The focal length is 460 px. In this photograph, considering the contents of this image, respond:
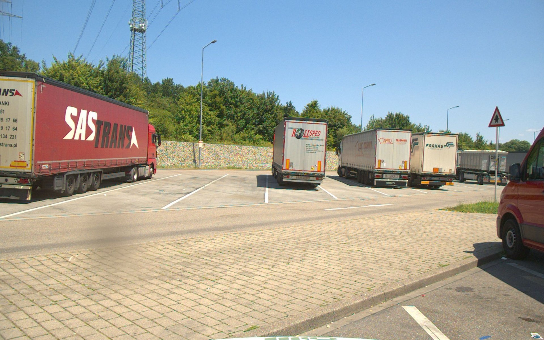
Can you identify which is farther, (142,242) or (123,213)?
(123,213)

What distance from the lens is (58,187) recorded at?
16478 mm

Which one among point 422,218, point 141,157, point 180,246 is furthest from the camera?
point 141,157

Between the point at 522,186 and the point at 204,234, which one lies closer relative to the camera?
the point at 522,186

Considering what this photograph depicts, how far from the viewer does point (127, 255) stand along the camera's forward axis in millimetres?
6773

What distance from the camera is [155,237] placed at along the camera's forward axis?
358 inches

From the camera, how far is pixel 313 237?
8919 millimetres

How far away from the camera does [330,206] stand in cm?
1728

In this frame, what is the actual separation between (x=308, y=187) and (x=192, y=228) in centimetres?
1884

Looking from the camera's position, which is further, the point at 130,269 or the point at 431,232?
the point at 431,232

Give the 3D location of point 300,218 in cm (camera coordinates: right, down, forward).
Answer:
(68, 139, 1311)

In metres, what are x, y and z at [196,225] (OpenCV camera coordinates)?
(-1.93, 1.35, 11.04)

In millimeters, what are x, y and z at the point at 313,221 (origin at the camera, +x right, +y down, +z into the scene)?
(1013, 1395, 12382)

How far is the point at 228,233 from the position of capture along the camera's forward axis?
29.3 feet

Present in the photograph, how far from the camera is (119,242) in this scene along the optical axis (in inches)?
337

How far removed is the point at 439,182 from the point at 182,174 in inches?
791

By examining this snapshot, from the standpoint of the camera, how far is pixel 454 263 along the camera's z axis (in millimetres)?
7044

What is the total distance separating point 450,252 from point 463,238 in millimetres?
1651

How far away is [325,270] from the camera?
6298 millimetres

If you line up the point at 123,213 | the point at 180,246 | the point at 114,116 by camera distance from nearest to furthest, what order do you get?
the point at 180,246
the point at 123,213
the point at 114,116

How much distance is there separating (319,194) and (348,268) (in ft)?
58.2

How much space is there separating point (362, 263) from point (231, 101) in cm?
5168

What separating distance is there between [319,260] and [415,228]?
4525mm
